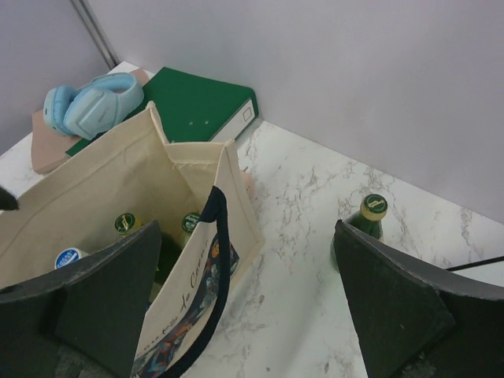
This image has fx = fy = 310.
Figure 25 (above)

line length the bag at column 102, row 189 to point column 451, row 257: 51.6 cm
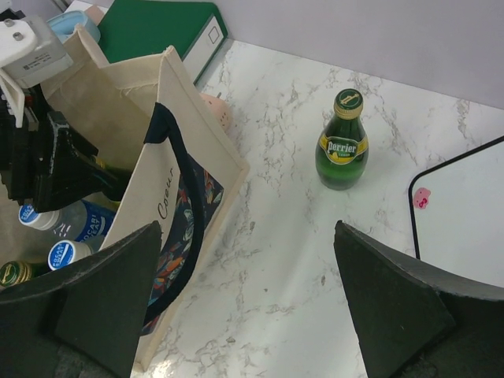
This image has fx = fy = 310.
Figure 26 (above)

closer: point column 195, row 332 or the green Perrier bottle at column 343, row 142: The green Perrier bottle at column 343, row 142
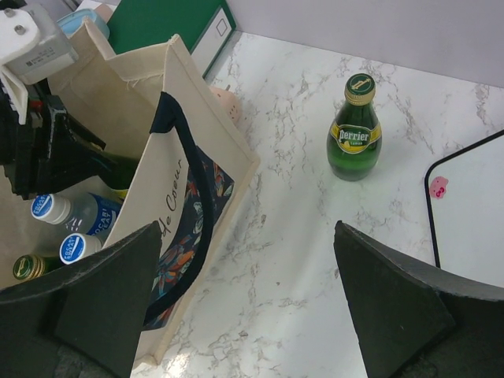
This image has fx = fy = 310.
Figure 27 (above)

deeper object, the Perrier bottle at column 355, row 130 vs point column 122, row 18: Point column 122, row 18
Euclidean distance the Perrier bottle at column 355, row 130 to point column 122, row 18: 57.4 cm
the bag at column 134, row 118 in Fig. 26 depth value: 41.6 cm
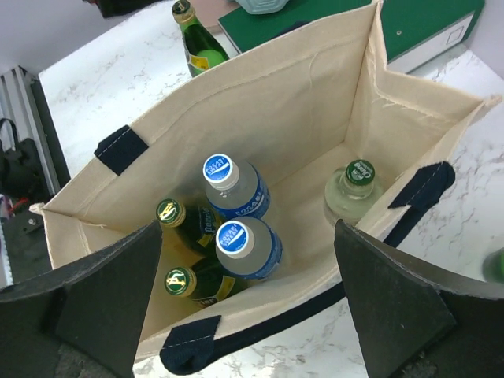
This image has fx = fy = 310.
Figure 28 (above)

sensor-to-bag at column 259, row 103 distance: 30.2 cm
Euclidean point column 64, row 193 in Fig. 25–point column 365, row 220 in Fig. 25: 34.1 cm
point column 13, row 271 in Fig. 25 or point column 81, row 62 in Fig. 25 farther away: Point column 81, row 62 in Fig. 25
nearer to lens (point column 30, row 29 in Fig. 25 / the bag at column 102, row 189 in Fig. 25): The bag at column 102, row 189 in Fig. 25
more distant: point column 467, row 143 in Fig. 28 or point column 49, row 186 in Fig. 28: Point column 49, row 186 in Fig. 28
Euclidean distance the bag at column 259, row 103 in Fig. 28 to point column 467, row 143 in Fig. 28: 34.3 cm
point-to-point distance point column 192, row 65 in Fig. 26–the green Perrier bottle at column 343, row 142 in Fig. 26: 34.2 cm
